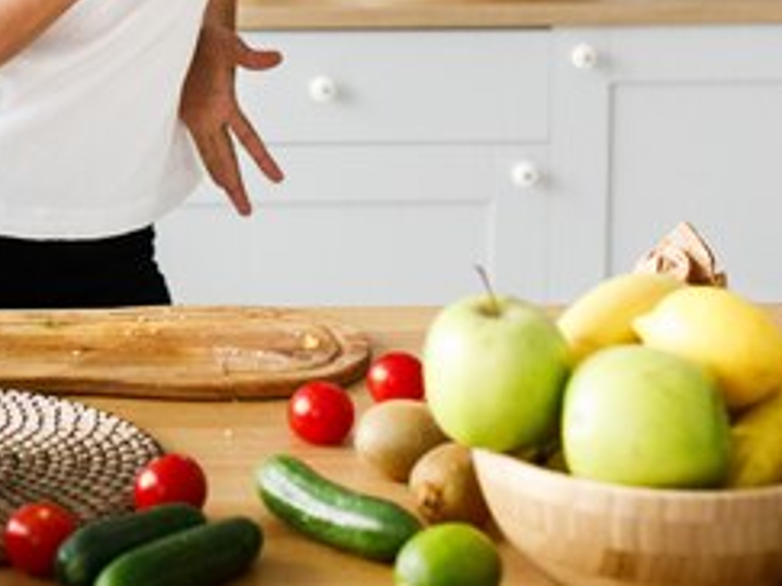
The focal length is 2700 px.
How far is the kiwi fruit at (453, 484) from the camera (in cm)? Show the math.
Opposite edges: (447, 442), (447, 522)
Real size ~ 5.2 cm
Apparent size = 522 - 442 = 80 px
Distance = focal length * real size / apparent size = 2700 * 5.2 / 80 = 175.5 cm
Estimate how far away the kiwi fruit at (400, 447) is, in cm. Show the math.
Opposite edges: (365, 465), (426, 406)
Real size ~ 5.9 cm
Apparent size = sqrt((426 - 365)**2 + (465 - 406)**2) = 85 px
Distance = focal length * real size / apparent size = 2700 * 5.9 / 85 = 187.4 cm
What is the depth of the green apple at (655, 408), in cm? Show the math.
Opposite edges: (559, 417), (729, 417)
Real size ~ 10.1 cm
Apparent size = 729 - 559 = 170 px
Distance = focal length * real size / apparent size = 2700 * 10.1 / 170 = 160.4 cm
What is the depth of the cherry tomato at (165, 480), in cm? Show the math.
Opposite edges: (133, 482), (208, 482)
Real size ~ 4.9 cm
Apparent size = 208 - 133 = 75 px
Distance = focal length * real size / apparent size = 2700 * 4.9 / 75 = 176.4 cm
